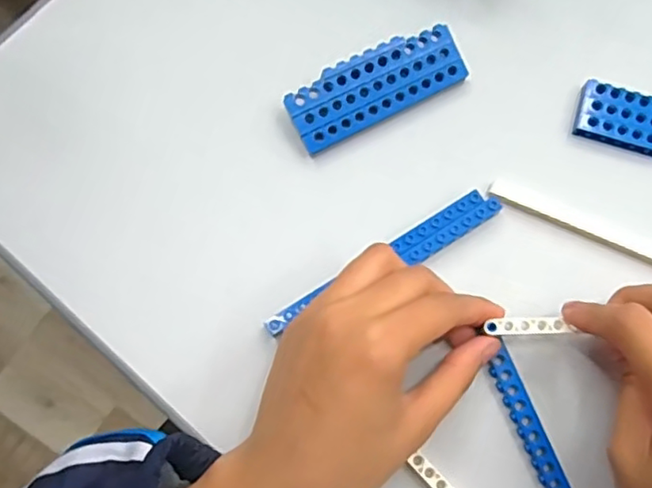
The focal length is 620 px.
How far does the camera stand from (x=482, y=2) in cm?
35.3

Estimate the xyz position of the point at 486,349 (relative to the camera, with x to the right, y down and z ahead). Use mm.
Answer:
(75, 50, 285)

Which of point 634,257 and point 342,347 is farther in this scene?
point 634,257

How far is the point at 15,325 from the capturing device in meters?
0.925

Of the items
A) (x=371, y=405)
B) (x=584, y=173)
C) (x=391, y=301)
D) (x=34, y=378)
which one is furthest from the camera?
(x=34, y=378)

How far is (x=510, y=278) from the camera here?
1.018 feet

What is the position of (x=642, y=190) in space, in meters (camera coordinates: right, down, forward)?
(0.167, -0.028, 0.320)

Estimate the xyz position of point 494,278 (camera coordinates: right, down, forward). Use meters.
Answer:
(0.086, 0.017, 0.310)

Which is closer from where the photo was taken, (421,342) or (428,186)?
(421,342)

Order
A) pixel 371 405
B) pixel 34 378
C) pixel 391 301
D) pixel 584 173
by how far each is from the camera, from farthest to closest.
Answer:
1. pixel 34 378
2. pixel 584 173
3. pixel 391 301
4. pixel 371 405

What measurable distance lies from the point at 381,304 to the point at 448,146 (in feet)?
0.376

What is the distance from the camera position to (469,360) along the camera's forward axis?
27.9cm

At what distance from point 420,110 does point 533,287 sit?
111 mm

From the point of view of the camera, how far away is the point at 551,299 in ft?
1.000

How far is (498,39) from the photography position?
346mm

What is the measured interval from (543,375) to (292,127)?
179 millimetres

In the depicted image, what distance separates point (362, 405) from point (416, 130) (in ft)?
0.525

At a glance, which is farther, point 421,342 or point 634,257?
point 634,257

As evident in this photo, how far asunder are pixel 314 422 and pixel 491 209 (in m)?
0.144

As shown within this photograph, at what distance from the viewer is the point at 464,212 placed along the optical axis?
0.312 m

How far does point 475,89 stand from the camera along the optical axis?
337 mm

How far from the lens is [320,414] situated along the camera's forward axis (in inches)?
9.41

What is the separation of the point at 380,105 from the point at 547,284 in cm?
12.7
